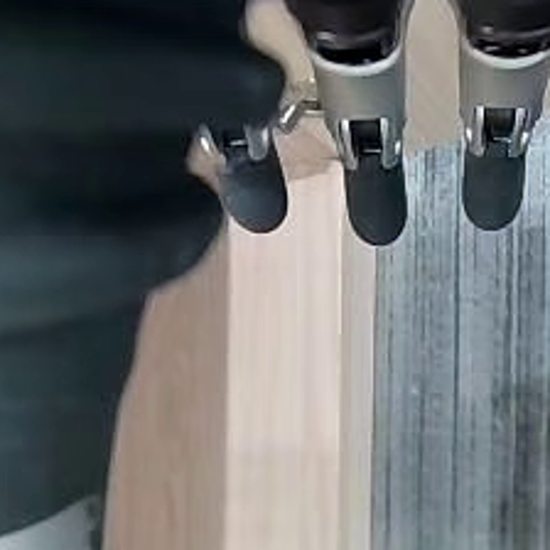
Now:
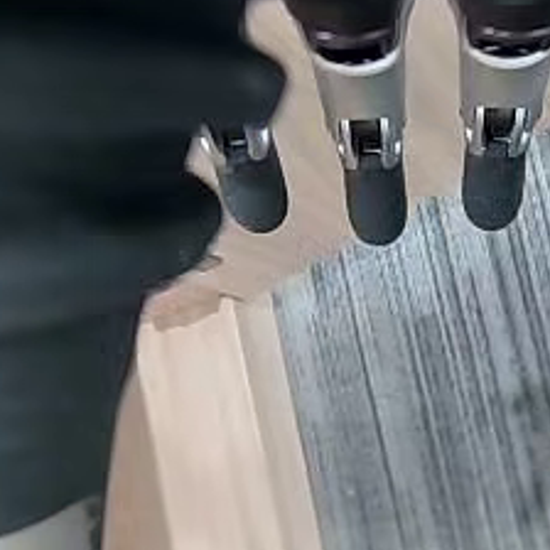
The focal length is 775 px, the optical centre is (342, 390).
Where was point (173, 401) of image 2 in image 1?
[257, 264]
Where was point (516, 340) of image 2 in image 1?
out of view
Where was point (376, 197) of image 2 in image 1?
on the gripper
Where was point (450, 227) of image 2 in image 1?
out of view
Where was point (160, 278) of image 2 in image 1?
on the gripper
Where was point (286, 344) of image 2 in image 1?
hidden
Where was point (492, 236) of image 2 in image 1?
out of view
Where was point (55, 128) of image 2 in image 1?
on the gripper
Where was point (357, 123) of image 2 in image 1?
on the gripper
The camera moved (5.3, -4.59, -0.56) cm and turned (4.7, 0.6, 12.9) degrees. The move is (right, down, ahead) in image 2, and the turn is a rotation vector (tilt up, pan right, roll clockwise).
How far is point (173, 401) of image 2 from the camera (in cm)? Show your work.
Match in image 1: (257, 264)
Lens distortion: small
Corrected for the turn = (257, 264) rotated by (-4.7, -0.6, -12.9) degrees = (231, 351)
Shift in x = 231 - 173 = 58 px
Pixels from centre = 231 - 342 = -111 px
Depth = (focal length × move right - pixels from centre × move ahead) / shift = (775 × 5.3 - (-111) × (-0.56)) / 58 = (4107.5 - 62.16) / 58 = 4045.34 / 58 = 69.7 cm
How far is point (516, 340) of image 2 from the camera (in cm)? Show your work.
Match in image 1: out of view, so can't triangulate
Estimated depth ≈ 64.5 cm
